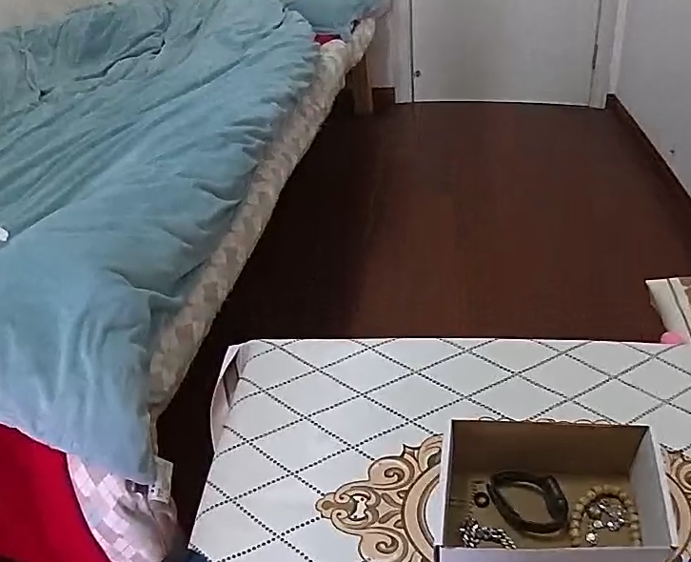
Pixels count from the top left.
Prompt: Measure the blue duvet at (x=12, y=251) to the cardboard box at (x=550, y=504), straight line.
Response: 0.622 m

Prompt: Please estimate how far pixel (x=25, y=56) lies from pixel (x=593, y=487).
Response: 2.196 m

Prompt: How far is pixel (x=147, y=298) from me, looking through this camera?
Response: 0.631 m

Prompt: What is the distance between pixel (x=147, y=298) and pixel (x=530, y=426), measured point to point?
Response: 0.428 m

